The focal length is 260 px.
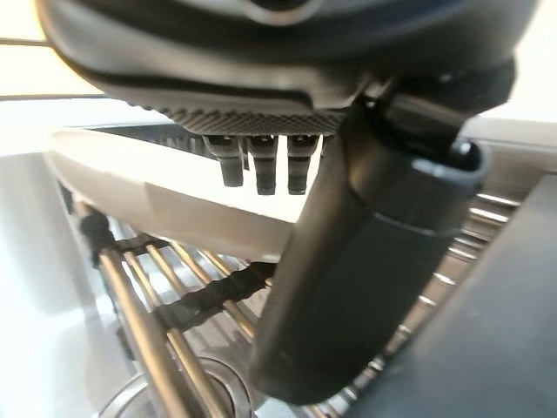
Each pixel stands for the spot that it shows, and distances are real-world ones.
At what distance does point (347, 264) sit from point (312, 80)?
0.04m

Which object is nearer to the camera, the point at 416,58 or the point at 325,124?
the point at 416,58

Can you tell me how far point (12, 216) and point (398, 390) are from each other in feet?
1.14

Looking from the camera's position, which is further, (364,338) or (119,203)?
(119,203)

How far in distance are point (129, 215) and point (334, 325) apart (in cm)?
10.3

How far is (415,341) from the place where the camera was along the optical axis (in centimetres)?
8.2

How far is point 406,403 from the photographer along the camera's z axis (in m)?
0.07

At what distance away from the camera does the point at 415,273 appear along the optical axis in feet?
0.21

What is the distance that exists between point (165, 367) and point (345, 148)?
119 millimetres

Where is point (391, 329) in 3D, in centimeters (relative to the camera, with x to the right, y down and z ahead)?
(2.8, 3.0, 7.4)

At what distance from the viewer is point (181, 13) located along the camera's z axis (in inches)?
1.75

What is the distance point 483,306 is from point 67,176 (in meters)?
0.18

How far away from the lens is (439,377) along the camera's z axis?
0.240ft

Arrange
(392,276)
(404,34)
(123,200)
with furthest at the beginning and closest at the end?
(123,200), (392,276), (404,34)

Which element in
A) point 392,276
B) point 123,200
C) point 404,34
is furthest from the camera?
point 123,200

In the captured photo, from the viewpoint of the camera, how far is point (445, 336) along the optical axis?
0.270 feet

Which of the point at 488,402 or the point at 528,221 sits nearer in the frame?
the point at 488,402

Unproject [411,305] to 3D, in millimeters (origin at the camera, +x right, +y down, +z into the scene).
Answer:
(32, 22, 72)

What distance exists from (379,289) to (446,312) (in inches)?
1.57

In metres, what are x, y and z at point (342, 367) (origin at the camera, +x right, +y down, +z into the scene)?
(0.016, 0.045, 0.082)

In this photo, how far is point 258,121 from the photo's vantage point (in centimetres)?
7.5

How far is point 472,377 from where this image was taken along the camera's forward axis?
0.233 ft

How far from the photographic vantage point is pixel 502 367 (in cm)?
7.1
